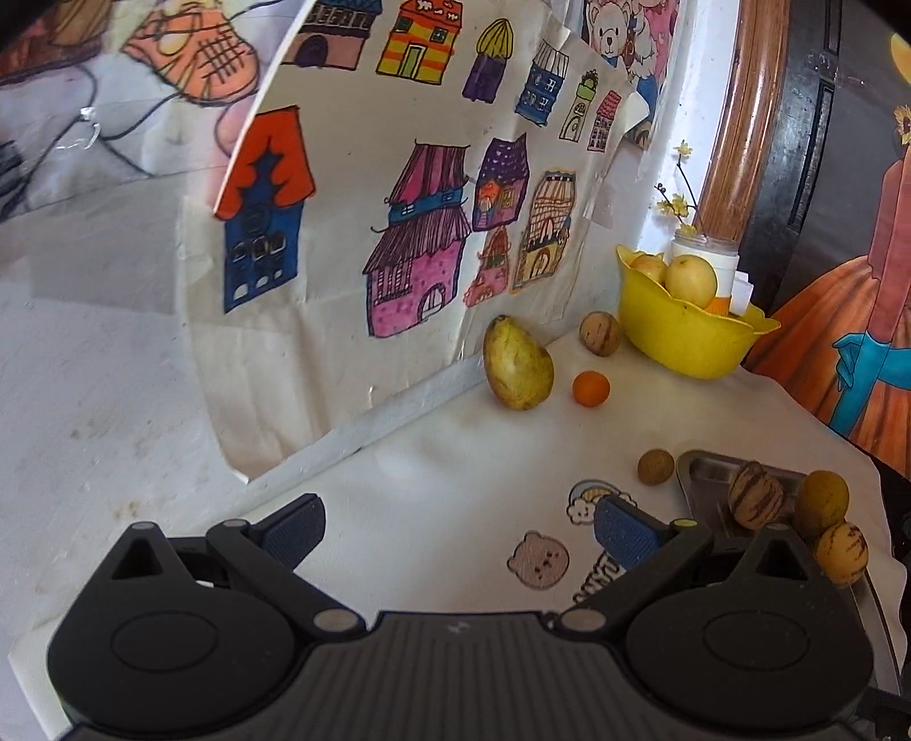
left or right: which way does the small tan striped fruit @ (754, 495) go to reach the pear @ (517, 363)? left
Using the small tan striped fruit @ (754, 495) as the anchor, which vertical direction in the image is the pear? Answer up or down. up
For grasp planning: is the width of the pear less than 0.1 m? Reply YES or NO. YES.
